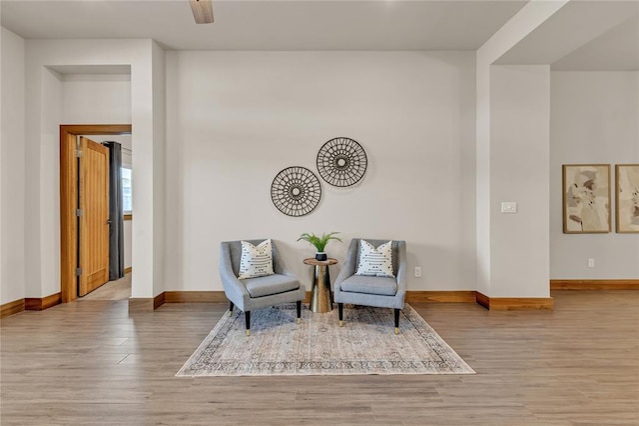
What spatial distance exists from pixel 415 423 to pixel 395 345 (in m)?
1.09

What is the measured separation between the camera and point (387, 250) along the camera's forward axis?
155 inches

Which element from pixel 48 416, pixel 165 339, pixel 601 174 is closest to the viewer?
pixel 48 416

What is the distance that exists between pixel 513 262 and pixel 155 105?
4737mm

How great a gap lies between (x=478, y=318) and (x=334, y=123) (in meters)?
2.87

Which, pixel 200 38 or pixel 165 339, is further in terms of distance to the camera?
pixel 200 38

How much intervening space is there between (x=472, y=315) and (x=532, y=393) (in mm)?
1643

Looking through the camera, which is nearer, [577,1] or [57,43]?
[577,1]

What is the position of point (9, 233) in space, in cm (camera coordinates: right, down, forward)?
(-355, 23, 394)

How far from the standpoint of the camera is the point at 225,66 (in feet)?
14.5

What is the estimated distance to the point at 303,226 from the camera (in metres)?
4.45

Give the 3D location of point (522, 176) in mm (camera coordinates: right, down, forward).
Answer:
(2443, -438, 4133)

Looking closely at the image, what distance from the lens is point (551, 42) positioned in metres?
3.51

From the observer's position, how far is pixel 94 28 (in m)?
3.86

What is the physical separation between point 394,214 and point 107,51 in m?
4.04

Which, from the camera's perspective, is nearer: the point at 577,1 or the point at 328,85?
the point at 577,1

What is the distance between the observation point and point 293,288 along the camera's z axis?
3662 millimetres

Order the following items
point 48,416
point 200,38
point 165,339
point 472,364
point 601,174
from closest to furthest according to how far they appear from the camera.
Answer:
1. point 48,416
2. point 472,364
3. point 165,339
4. point 200,38
5. point 601,174

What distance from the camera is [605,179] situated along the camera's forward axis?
504 cm

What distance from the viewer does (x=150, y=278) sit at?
4125 millimetres

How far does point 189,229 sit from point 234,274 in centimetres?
112

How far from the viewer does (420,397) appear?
2275 millimetres

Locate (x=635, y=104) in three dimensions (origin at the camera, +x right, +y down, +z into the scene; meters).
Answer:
(4.65, -1.59, 5.05)
